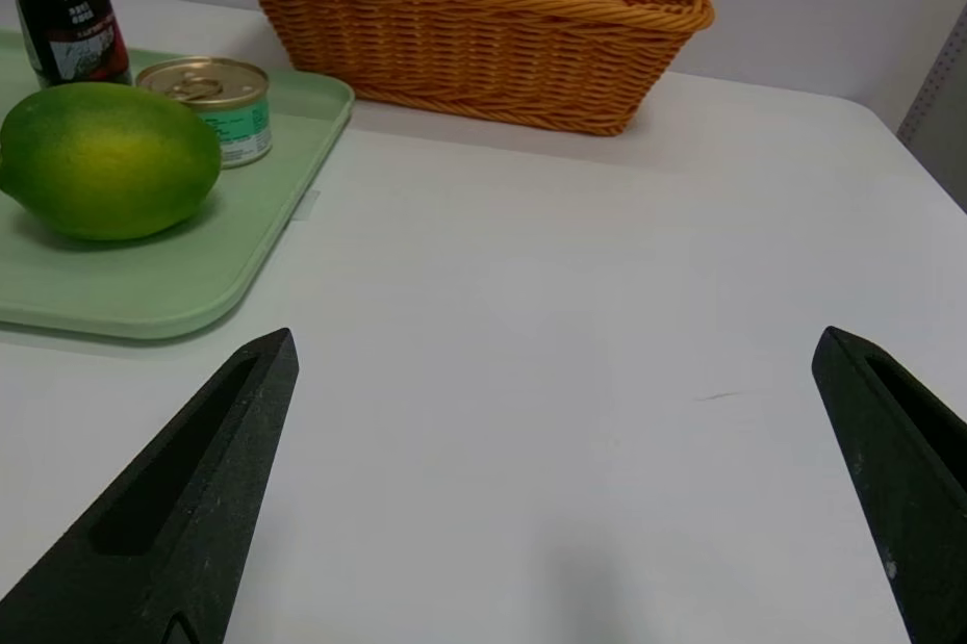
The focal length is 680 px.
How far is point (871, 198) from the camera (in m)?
0.433
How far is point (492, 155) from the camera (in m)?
0.409
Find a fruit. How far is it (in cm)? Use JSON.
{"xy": [107, 157], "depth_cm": 26.0}
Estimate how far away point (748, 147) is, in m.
0.469
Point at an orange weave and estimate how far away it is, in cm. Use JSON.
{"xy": [546, 63], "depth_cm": 40.9}
